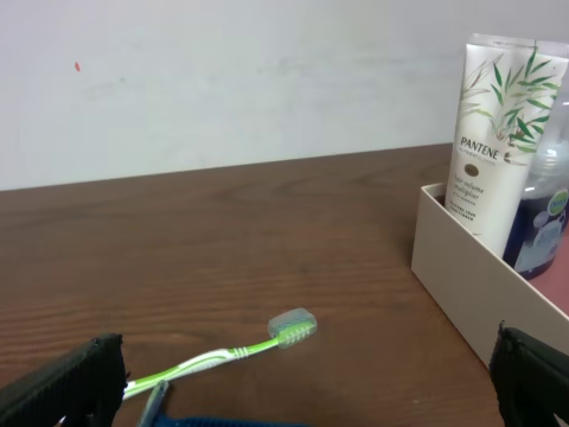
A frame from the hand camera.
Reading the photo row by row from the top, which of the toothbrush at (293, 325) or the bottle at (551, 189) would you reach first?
the bottle
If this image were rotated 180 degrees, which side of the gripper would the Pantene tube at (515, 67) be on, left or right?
left
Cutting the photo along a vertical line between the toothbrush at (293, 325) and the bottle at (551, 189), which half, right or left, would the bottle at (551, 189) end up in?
right
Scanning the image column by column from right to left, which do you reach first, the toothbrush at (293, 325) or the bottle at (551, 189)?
the bottle
